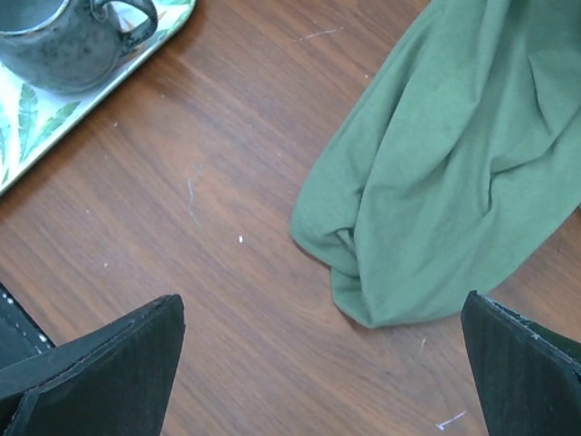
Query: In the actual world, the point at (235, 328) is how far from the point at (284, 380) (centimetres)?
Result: 5.6 cm.
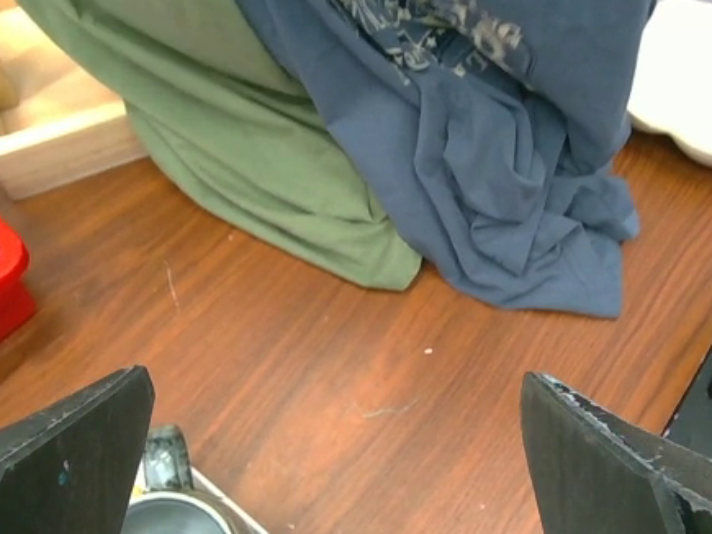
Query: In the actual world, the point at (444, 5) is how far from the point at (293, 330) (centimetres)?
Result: 23.9 cm.
